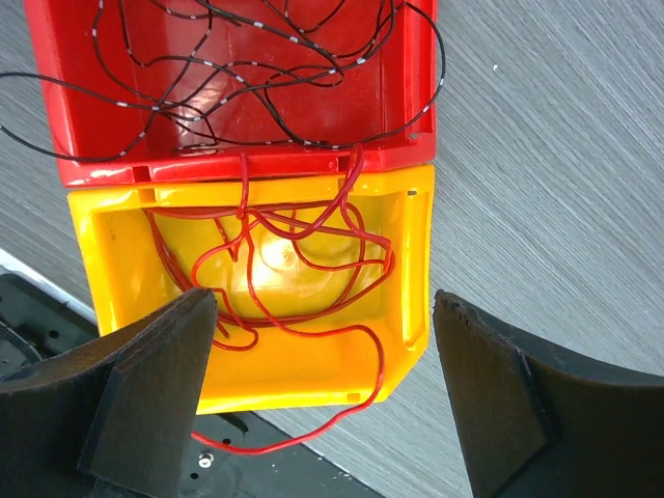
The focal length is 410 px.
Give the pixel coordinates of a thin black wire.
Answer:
(260,62)

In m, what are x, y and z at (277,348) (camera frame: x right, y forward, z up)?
(-0.034, 0.250, -0.059)

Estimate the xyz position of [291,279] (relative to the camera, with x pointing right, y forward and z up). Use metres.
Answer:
(-0.028, 0.273, -0.019)

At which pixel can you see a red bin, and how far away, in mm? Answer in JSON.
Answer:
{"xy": [73, 114], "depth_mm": 168}

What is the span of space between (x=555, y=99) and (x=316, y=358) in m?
0.219

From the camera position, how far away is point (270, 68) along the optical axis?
0.771 feet

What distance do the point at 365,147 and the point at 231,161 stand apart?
6.2 cm

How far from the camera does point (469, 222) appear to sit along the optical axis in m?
0.274

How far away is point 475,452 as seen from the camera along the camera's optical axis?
10.9 cm

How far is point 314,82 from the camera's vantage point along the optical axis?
23.9 cm

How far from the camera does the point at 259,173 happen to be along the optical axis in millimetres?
179

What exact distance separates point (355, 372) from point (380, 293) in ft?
0.224

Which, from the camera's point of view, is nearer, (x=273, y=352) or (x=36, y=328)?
(x=273, y=352)

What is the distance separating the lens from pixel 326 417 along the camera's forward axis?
31.0 centimetres

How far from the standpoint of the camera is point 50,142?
0.788ft

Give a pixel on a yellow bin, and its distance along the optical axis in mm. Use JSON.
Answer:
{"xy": [410, 301], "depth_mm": 238}

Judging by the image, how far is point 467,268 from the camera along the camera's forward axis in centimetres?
28.3

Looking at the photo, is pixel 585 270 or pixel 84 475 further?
pixel 585 270

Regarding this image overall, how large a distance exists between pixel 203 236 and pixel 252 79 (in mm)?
100

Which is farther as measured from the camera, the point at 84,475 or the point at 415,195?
the point at 415,195

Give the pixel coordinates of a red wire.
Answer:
[301,239]
